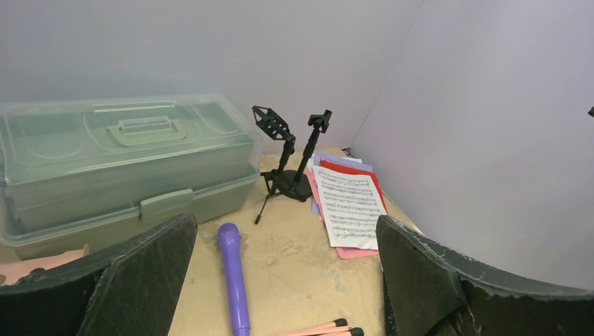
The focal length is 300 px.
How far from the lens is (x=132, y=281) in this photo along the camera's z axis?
9.0 centimetres

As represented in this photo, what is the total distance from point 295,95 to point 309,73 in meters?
0.071

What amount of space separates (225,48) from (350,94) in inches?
17.35

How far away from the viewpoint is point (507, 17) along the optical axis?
2.269 feet

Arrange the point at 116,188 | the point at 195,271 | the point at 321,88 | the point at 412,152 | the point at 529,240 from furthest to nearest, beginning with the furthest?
the point at 412,152 → the point at 321,88 → the point at 529,240 → the point at 195,271 → the point at 116,188

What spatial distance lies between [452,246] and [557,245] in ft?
0.809

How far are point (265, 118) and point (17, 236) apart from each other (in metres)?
0.408

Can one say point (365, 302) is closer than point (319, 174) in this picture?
Yes

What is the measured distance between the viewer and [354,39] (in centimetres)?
82.1

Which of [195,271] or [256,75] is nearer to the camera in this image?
[195,271]

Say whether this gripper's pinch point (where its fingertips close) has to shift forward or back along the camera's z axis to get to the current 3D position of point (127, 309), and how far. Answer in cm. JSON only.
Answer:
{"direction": "back", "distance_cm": 6.0}

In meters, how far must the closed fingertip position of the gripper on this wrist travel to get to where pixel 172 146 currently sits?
0.421

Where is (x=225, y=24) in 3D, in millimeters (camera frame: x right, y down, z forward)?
(-157, -301, 623)

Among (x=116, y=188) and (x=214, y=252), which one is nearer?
(x=116, y=188)

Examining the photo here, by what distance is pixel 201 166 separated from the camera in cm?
55.9

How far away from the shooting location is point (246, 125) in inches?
24.52

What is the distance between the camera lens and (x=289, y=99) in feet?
2.771

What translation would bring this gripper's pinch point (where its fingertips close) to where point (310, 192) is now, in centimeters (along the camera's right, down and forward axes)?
(3.4, 4.0, 68.7)

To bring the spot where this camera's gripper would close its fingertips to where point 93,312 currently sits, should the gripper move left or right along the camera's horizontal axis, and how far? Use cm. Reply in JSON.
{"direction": "left", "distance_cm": 4.4}

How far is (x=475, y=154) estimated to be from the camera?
30.87 inches

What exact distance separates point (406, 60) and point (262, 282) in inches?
29.78

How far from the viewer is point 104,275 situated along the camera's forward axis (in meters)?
0.078

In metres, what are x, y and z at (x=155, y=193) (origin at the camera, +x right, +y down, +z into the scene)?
(-0.252, 0.042, 0.521)

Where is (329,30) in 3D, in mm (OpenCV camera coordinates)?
(73, -352, 763)

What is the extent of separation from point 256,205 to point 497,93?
2.136ft

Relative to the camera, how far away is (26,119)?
0.442 meters

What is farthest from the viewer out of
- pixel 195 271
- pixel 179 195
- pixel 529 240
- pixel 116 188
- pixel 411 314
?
pixel 529 240
